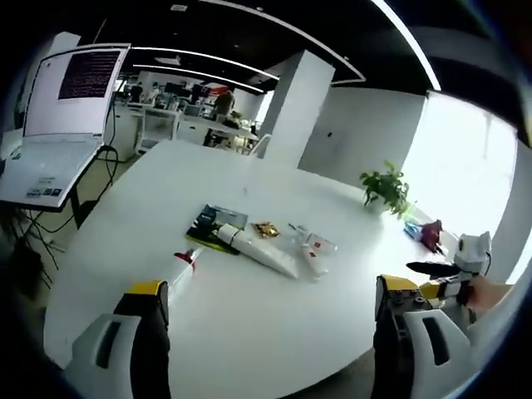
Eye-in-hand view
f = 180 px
[request] If you stood in front of the camera facing into its lens, which hand would be on the side of the leafy potted plant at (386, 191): left or right?
[reply] Left
[request] Scanning the photo from the right edge inward, does the leafy potted plant show up later than the white bottle at (253, 247)?
[reply] No
[request] If someone said the leafy potted plant is nearer the camera than the white bottle at (253, 247), would they be right or wrong?
[reply] Wrong
